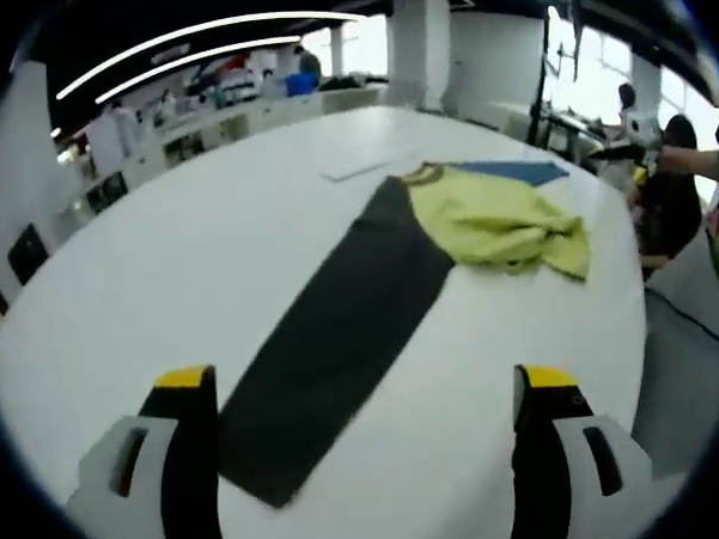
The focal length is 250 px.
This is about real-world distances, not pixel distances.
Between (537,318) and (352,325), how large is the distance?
0.197 metres

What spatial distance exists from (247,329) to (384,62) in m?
5.623

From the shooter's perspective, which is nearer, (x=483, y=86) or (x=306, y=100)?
(x=306, y=100)

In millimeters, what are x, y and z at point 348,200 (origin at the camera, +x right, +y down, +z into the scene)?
(-17, -111, 398)

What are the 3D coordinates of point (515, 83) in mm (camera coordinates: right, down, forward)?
(2662, -3173, 2836)

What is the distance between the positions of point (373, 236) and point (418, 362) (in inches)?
6.83

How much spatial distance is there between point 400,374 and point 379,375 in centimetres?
1.7

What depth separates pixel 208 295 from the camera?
263 mm

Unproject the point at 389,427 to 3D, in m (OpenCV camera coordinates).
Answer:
(0.022, 0.120, 0.165)

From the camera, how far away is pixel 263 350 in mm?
214

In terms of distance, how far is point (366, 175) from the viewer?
46.6cm

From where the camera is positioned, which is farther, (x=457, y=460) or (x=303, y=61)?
(x=303, y=61)

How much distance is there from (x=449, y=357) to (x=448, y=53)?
5066 millimetres

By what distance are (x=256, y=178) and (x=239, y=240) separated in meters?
0.226

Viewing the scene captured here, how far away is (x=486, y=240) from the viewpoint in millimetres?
303

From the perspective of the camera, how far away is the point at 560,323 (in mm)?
210

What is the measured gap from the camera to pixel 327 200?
40.1cm

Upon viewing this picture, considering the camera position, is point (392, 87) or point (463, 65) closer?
point (392, 87)

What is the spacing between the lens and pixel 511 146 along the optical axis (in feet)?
2.135

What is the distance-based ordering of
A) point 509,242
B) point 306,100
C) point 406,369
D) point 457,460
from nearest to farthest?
1. point 457,460
2. point 406,369
3. point 509,242
4. point 306,100

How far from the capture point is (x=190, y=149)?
3.307 meters

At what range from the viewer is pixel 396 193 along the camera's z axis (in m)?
0.392

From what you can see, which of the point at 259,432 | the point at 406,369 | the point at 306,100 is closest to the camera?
the point at 259,432
